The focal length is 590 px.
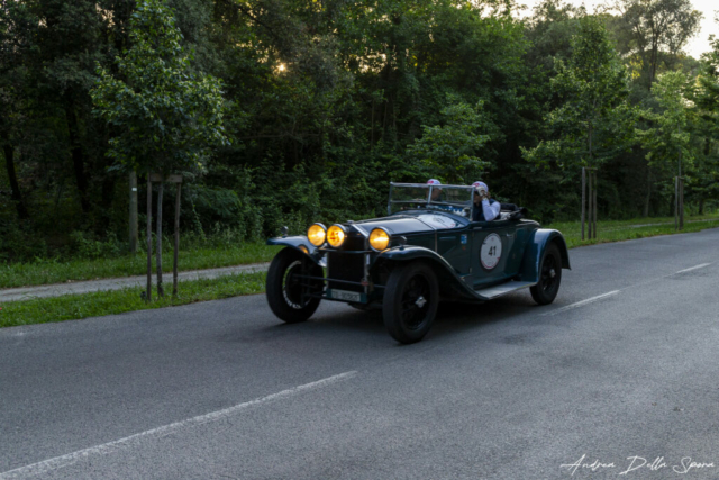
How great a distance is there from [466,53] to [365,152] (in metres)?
8.85

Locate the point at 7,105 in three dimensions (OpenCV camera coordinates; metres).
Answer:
(-9.25, -3.54, 15.51)

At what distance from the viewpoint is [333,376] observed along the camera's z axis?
17.1 feet

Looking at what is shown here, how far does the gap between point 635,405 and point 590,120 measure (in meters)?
16.4

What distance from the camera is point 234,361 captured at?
574cm

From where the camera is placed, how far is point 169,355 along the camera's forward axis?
5.96 metres

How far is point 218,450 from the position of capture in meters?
3.72

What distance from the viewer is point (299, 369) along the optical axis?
5.45 metres

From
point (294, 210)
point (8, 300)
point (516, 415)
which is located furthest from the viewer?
point (294, 210)

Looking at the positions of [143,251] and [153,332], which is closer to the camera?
[153,332]

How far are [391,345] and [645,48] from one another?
49936 millimetres

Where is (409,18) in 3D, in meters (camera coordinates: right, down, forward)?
(2.51, -11.12, 29.67)

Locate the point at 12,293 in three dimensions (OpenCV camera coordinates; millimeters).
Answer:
(-5995, 933, 10219)

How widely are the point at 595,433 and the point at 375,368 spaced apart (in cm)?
208

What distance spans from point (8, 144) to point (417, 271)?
14303 millimetres

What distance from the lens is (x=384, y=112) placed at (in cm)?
3092

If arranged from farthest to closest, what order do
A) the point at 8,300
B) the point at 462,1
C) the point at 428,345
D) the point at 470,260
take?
1. the point at 462,1
2. the point at 8,300
3. the point at 470,260
4. the point at 428,345

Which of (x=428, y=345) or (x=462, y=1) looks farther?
(x=462, y=1)

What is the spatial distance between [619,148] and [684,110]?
46.4 ft

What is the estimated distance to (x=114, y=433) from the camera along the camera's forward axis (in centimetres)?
398

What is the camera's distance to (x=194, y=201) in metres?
18.8

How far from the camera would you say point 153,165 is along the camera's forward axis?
29.6ft

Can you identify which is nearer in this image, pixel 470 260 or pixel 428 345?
pixel 428 345
